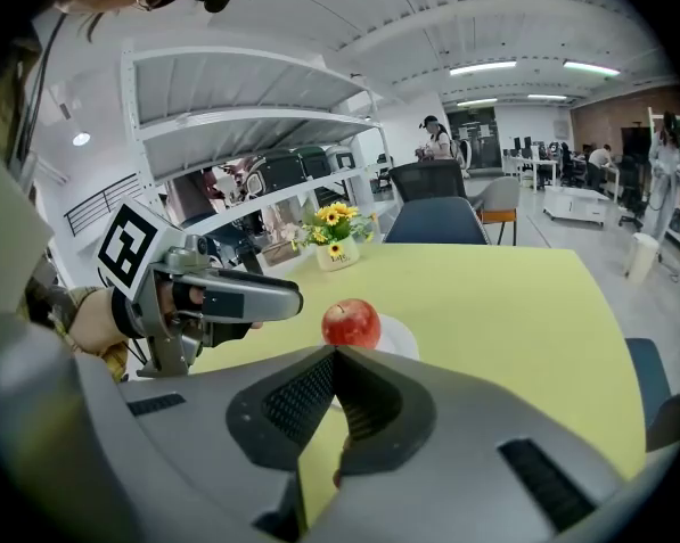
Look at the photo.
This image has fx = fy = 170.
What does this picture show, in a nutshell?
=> It shows a gripper's view of a table with a red apple, a white plate and a pot of yellow flowers in a large office-like room.
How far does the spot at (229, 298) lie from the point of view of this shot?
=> Roughly 4.5 inches
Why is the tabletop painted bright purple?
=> The tabletop isn't purple; it's a yellow-green colour.
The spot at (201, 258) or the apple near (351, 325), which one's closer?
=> The spot at (201, 258)
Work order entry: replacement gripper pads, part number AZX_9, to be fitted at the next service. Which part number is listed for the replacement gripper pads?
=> AZX_9
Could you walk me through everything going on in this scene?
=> In a bright, open workspace, a gripper reaches over a yellow-green table holding a red apple, a white plate and a pot of yellow flowers. A second gripper device with a black-and-white square marker is on the left, near someone's arm. Behind the table are white metal shelves, chairs, desks and a couple of people in the background.
